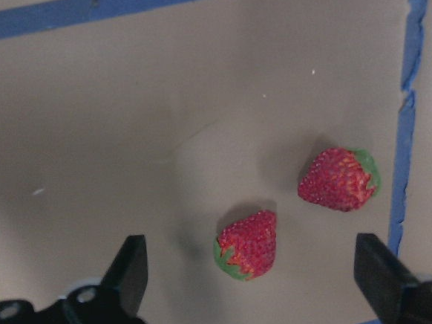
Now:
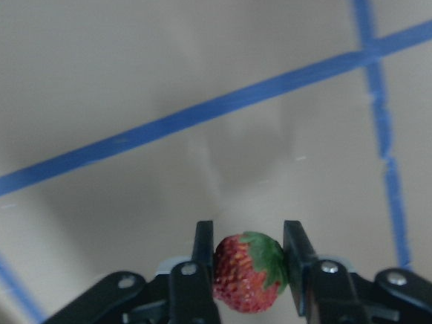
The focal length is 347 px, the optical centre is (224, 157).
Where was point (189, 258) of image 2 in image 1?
on the gripper
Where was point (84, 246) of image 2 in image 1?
[30, 145]
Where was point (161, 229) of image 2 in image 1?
[132, 138]
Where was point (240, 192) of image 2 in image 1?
[236, 104]
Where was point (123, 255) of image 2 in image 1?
[80, 165]
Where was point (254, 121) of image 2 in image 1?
[268, 10]
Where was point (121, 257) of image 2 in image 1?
[77, 167]
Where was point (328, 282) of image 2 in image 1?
on the gripper
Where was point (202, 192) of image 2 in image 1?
[189, 96]
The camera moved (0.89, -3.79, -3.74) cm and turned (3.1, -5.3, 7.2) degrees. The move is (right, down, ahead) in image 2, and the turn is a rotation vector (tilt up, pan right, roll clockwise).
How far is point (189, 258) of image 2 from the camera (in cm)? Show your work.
In image 1: it moves with the camera, so can't triangulate
Depth ≈ 12.0 cm
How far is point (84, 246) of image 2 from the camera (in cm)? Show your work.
In image 1: (30, 145)
Lens distortion: small
With the camera's turn undone = (30, 145) rotated by (-3.1, 5.3, -7.2) degrees = (71, 185)
Shift in y = 185 − 246 = -61 px
Pixels from centre = 185 − 157 = 28 px
Depth = (focal length × move down − pixels from centre × move ahead) ÷ shift = (347 × (-3.79) − 28 × (-3.74)) ÷ (-61) = (-1315.13 − (-104.72)) ÷ (-61) = -1210.41 ÷ (-61) = 19.8 cm
